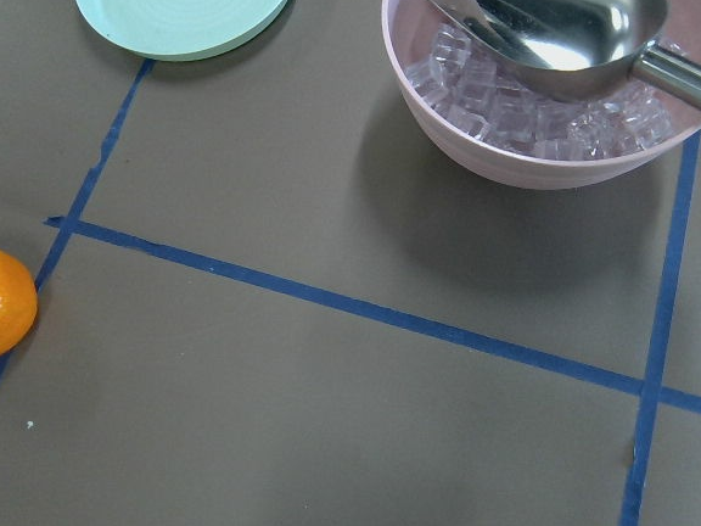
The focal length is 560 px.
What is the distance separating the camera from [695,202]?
1.200ft

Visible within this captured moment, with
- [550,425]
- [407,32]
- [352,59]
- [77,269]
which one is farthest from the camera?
[352,59]

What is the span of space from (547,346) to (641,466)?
0.085 metres

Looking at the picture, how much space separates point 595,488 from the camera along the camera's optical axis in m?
0.321

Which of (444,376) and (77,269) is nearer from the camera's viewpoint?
(444,376)

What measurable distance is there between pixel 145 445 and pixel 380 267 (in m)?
0.185

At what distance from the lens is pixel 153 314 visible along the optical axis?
37.8 cm

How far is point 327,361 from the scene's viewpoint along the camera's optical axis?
0.357 meters

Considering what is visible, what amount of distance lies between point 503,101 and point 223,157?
0.649ft

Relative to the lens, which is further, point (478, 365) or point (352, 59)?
point (352, 59)

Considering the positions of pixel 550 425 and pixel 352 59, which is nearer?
pixel 550 425

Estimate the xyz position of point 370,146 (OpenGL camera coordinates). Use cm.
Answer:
(1.4, 8.3, -40.1)

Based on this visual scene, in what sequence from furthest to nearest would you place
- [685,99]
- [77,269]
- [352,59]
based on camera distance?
[352,59] > [77,269] > [685,99]

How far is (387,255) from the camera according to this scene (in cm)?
37.5

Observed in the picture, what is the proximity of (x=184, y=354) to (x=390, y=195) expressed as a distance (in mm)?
173

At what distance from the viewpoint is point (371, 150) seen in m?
0.399

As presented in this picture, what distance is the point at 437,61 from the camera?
360 millimetres

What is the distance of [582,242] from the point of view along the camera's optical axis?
0.364 meters

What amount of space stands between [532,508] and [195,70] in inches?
15.07

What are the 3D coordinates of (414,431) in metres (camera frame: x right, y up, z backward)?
(0.039, -0.102, -0.340)

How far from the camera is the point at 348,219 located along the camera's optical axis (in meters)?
0.385

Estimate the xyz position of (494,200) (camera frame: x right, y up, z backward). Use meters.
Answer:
(0.098, 0.042, -0.379)

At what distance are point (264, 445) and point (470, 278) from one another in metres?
0.167
